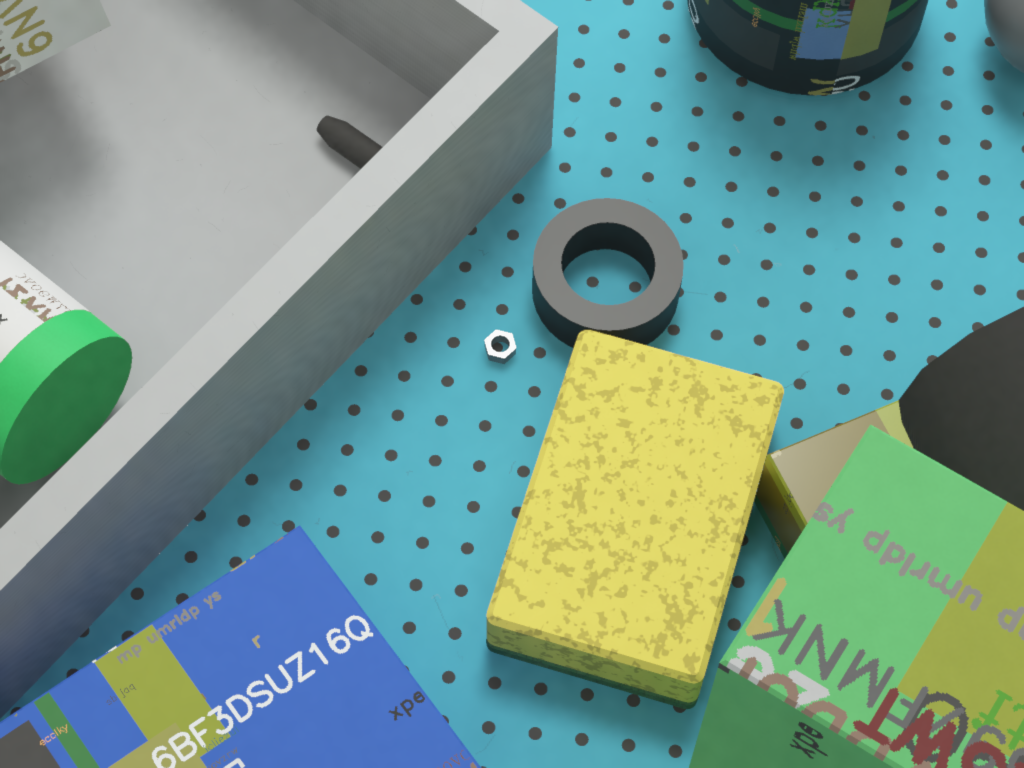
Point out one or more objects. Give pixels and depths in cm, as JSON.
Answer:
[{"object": "sponge", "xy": [634, 519], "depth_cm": 72.7}, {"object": "nut", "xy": [500, 338], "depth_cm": 78.4}]

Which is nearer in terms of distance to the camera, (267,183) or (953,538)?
(953,538)

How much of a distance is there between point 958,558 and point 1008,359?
12.3 cm

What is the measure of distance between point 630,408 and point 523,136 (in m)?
0.109

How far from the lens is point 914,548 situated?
42.9 cm

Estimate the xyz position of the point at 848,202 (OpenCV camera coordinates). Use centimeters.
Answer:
(11.9, -6.4, 81.2)

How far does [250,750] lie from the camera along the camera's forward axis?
26.13 inches

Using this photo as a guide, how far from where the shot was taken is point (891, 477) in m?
0.436

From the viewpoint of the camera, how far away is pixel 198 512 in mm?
757

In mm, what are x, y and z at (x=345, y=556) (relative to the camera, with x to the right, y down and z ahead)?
(-54, 56, 751)

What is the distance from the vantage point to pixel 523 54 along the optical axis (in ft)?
2.454

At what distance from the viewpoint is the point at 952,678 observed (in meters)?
0.419

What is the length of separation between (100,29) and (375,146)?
103 mm

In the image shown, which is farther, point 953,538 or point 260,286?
point 260,286

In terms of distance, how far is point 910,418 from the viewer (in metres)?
0.566

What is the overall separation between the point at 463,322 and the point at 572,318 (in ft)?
0.138

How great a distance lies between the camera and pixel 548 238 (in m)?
0.782
